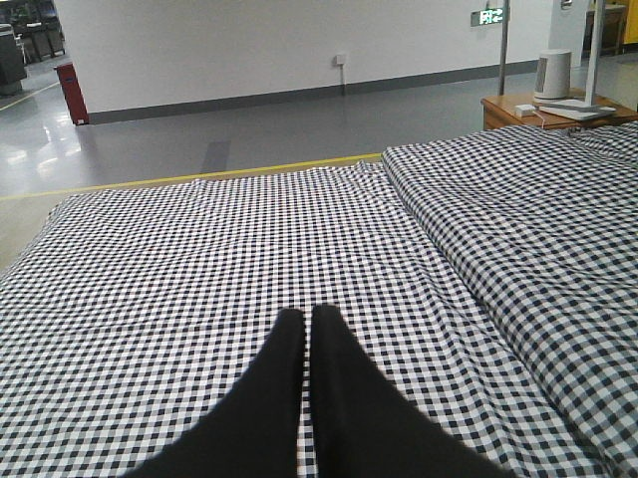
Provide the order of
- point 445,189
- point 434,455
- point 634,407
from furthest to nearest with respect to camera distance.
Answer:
point 445,189 > point 634,407 > point 434,455

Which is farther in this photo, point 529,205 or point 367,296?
point 529,205

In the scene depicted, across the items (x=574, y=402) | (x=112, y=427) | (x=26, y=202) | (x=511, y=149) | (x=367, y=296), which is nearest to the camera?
(x=574, y=402)

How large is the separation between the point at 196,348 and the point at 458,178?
29.16 inches

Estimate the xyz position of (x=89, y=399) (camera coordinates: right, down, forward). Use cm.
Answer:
(-32.4, 27.1, 74.3)

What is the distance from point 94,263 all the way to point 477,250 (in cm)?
83.0

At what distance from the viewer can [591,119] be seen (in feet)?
5.531

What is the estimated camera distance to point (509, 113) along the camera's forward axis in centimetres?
186.1

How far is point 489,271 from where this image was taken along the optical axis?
822 millimetres

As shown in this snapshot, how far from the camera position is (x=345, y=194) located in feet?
4.339

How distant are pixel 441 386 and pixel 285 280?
38.5cm

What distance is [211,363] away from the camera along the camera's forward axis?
78.2cm

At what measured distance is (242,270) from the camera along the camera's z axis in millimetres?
1031

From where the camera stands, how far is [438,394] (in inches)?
26.62

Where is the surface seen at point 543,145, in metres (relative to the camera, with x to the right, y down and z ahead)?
(0.599, -0.183, 1.257)

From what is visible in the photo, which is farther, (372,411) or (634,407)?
(634,407)

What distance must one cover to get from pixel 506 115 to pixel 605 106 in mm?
321

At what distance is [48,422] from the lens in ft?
2.329

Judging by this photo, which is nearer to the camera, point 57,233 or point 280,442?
point 280,442

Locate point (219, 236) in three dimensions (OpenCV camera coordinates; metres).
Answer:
(-0.210, 0.045, 1.186)

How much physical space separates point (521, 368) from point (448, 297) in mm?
195

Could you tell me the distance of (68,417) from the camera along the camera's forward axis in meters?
0.716

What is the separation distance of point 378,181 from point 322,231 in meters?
0.316
